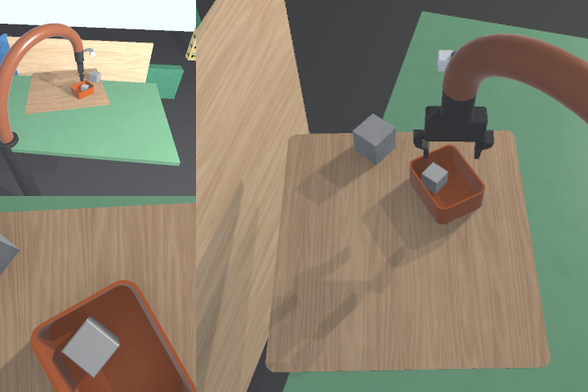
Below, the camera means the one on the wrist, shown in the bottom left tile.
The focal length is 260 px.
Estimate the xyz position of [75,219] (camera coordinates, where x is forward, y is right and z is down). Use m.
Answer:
(0.252, -0.022, -0.072)

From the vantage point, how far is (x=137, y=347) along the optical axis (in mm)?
246

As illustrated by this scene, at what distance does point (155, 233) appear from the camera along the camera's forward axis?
0.810ft

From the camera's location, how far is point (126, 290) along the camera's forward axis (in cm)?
24.6

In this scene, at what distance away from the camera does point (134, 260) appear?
0.815 feet

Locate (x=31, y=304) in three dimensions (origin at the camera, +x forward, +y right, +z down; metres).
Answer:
(0.255, -0.065, 0.010)

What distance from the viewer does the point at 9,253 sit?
0.241 metres

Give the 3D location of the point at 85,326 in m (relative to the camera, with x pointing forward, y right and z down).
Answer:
(0.214, -0.010, 0.027)

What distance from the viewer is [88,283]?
25.1 cm

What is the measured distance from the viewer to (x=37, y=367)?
25.5 centimetres

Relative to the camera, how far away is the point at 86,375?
0.249 metres

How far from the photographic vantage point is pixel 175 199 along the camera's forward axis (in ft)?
0.806
